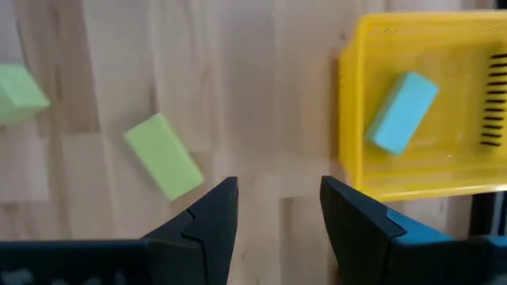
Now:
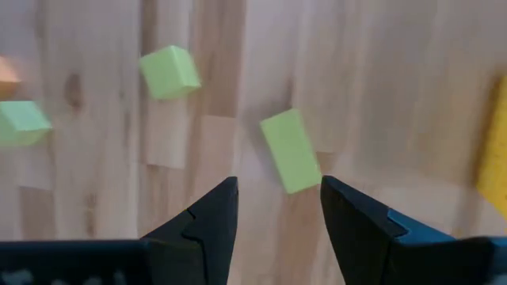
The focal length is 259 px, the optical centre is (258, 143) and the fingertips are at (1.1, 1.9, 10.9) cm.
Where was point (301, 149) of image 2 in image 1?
[175, 153]
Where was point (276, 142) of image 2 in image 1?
[145, 151]
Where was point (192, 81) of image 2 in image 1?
[39, 99]
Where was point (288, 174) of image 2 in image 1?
[166, 181]
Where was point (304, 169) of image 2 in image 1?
[182, 172]
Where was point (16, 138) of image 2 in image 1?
out of view
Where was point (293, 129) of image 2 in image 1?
[163, 134]
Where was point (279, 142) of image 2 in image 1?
[148, 150]
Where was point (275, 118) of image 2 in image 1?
[139, 126]
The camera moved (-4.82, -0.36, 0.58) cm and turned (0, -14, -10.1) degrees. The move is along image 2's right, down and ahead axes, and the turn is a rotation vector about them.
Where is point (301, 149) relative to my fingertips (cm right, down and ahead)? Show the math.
In image 1: (175, 153)
Lens distortion: small
With the camera's turn undone = (175, 153) rotated by (0, 14, 10.1) degrees = (240, 144)
Shift in x = 240 - 301 = -61 px
Pixels from centre = 240 - 258 = -18 px
Depth = (focal length * move right - pixels from centre * move ahead) / shift = (259 * (-4.82) - (-18) * 0.58) / (-61) = (-1248.38 - (-10.44)) / (-61) = -1237.94 / (-61) = 20.3 cm
Right of the camera = (x - centre x) * depth / focal length = (301 - 258) * 20.3 / 259 = 3.4 cm
Down from the camera = (y - centre y) * depth / focal length = (149 - 143) * 20.3 / 259 = 0.5 cm
From the fingertips = (right, down, depth) - fingertips = (3.4, 0.5, 20.3) - (1.1, 1.9, 10.9) = (2.3, -1.4, 9.4) cm
Is that point where the fingertips would close? no
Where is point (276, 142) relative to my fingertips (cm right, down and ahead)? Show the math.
In image 1: (145, 151)
Lens distortion: small
With the camera's turn undone = (145, 151) rotated by (0, 14, 10.1) degrees = (214, 137)
Shift in x = 214 - 276 = -62 px
Pixels from centre = 214 - 258 = -44 px
Depth = (focal length * move right - pixels from centre * move ahead) / shift = (259 * (-4.82) - (-44) * 0.58) / (-62) = (-1248.38 - (-25.52)) / (-62) = -1222.86 / (-62) = 19.7 cm
Right of the camera = (x - centre x) * depth / focal length = (276 - 258) * 19.7 / 259 = 1.4 cm
Down from the camera = (y - centre y) * depth / focal length = (142 - 143) * 19.7 / 259 = -0.1 cm
From the fingertips = (right, down, depth) - fingertips = (1.4, -0.1, 19.7) - (1.1, 1.9, 10.9) = (0.3, -2.0, 8.8) cm
Is that point where the fingertips would close? no
